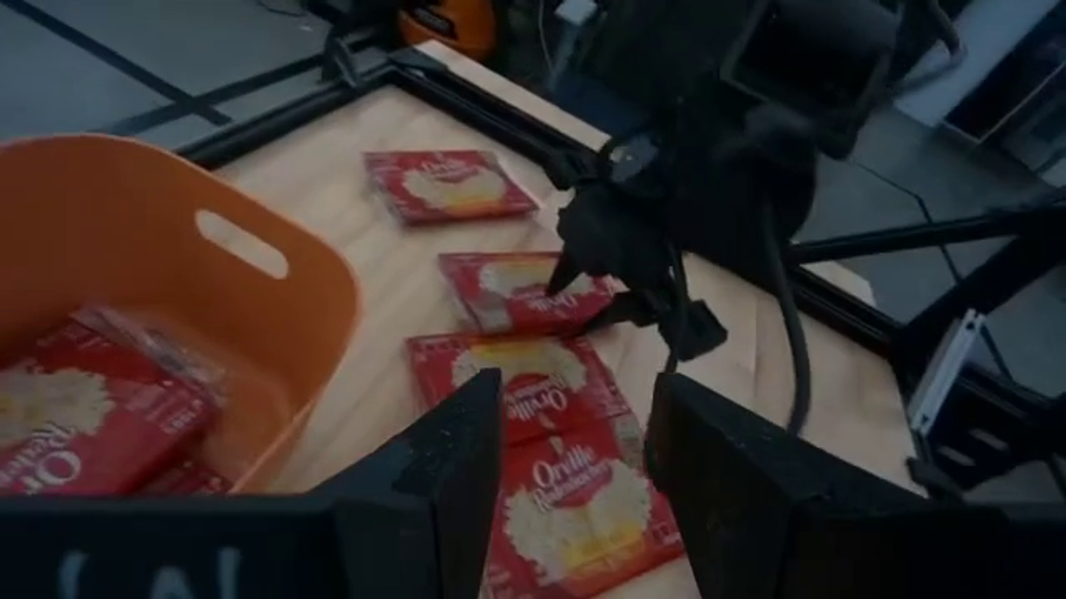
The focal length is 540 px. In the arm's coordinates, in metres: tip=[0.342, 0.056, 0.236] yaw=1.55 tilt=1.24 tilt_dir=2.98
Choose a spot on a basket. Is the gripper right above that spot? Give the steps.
Basket: pixel (252, 300)
Where the gripper would land: below the picture
Error right in the picture ≈ -0.119 m
Error up in the picture ≈ 0.167 m
Picture right, in the arm's axes = (cos(yaw), sin(yaw)) = (cos(1.55), sin(1.55)) = (0.021, 1.000)
Picture up, in the arm's axes = (-sin(yaw), cos(yaw)) = (-1.000, 0.021)
Move = error right · picture right + error up · picture up = -0.119 · (0.021, 1.000) + 0.167 · (-1.000, 0.021) = (-0.169, -0.115) m
New position = tip + move = (0.342, 0.056) + (-0.169, -0.115) = (0.173, -0.059) m
Distance to move = √((-0.169)² + (-0.115)²) = 0.204 m
Lined up (within 0.02 m)? 0.204 ≥ 0.02, so no
